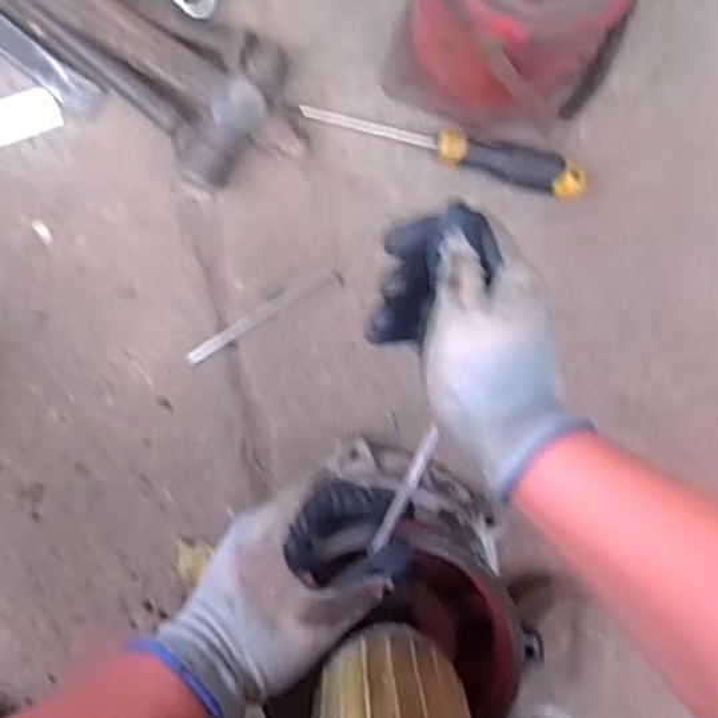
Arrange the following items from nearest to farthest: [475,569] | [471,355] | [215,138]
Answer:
[471,355] → [475,569] → [215,138]

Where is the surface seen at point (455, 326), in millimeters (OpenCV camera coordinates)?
(51, -17, 396)

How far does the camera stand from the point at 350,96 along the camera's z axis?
602mm

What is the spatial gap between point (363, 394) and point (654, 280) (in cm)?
25.4

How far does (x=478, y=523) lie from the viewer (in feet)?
1.988

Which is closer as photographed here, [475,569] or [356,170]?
[475,569]

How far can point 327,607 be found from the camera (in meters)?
0.419

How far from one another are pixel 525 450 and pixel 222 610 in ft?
0.625

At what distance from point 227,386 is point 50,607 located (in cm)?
25.9

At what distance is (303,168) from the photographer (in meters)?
0.605

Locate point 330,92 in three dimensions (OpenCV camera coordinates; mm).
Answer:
(-23, -211, 600)

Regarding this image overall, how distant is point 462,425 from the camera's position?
1.307 feet

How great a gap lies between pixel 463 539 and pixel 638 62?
1.321ft

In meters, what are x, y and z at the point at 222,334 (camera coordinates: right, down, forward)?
(-0.113, -0.020, 0.626)

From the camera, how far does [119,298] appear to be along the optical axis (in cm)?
62.6

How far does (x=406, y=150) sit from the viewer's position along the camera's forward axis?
2.018 ft

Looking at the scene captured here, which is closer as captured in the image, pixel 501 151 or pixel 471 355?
pixel 471 355

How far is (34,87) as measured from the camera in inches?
24.09

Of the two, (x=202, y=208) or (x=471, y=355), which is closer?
(x=471, y=355)

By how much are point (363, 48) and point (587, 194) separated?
0.214m

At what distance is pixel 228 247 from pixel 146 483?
0.215 meters

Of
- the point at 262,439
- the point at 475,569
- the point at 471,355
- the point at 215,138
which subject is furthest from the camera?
the point at 262,439

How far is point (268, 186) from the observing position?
61.0 cm
